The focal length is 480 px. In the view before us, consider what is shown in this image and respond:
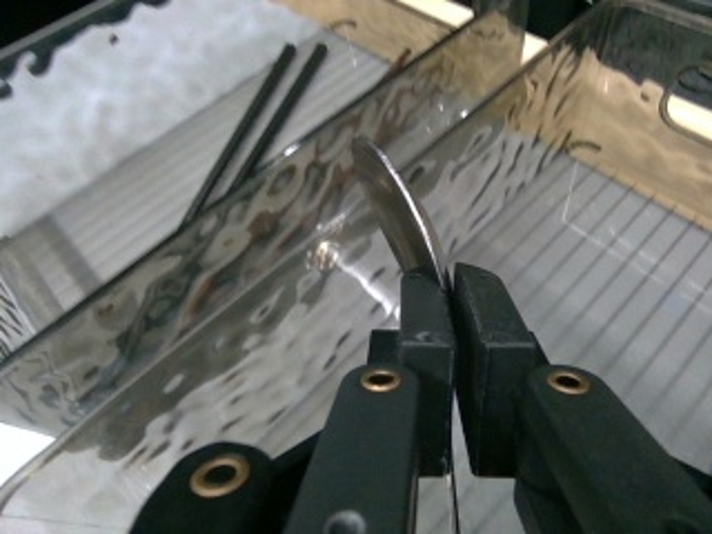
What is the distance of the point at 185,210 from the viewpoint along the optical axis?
262 mm

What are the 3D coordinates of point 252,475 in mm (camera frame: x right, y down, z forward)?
(-12, 24, 58)

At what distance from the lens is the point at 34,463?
0.391 feet

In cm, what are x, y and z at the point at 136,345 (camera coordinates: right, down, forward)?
(-7.1, 2.6, 16.4)

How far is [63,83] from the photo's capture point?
0.25 meters

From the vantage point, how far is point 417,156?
154 millimetres

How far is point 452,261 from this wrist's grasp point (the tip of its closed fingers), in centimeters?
10.7

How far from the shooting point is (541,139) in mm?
210

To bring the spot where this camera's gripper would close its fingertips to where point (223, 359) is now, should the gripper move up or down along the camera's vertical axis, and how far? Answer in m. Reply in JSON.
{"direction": "down", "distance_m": 0.018}

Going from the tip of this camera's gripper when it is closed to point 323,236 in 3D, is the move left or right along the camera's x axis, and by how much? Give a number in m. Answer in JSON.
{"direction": "left", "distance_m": 0.028}

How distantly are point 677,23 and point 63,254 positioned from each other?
0.30 m

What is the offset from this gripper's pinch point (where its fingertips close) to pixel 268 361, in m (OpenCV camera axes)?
(-0.047, 0.023, 0.052)

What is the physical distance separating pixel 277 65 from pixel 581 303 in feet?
0.76

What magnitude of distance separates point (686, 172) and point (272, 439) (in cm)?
20.8

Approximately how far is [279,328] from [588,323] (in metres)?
0.12

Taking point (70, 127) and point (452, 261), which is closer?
point (452, 261)

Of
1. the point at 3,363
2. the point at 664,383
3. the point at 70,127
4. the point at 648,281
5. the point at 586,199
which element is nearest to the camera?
the point at 3,363

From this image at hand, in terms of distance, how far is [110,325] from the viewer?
151 mm

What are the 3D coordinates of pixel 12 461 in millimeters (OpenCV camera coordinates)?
(-138, 79, 206)

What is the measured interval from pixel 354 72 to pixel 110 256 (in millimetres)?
175

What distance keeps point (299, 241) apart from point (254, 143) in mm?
113

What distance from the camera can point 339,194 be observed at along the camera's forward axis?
19.0 centimetres

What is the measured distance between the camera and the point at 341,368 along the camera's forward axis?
19.7 centimetres

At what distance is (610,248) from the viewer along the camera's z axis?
203mm

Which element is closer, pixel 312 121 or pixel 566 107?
pixel 566 107

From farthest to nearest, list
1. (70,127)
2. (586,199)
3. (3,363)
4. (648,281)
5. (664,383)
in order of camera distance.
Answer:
(70,127) > (586,199) > (648,281) > (664,383) > (3,363)
